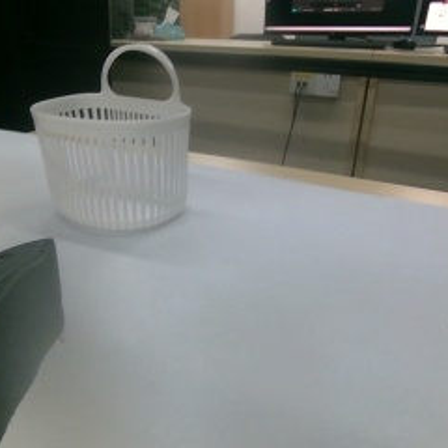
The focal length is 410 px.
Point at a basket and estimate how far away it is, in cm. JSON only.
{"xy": [112, 137], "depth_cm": 29.8}
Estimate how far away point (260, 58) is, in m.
1.48
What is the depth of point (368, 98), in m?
1.40
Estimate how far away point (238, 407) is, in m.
0.19
